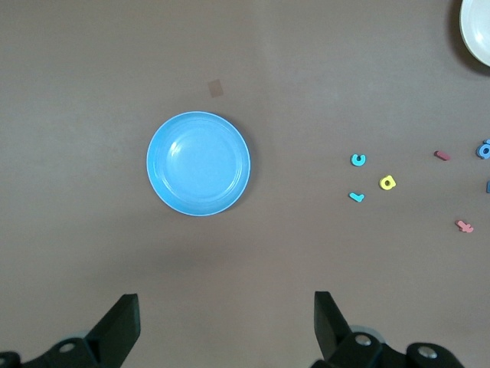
Image-frame vertical shift to point the gripper at the blue plate at <197, 157>: Up
the blue plate at <197, 157> sideways correction: Left: 0.086 metres
the blue plate at <197, 157> forward distance from tips along the tool axis: 0.421 metres
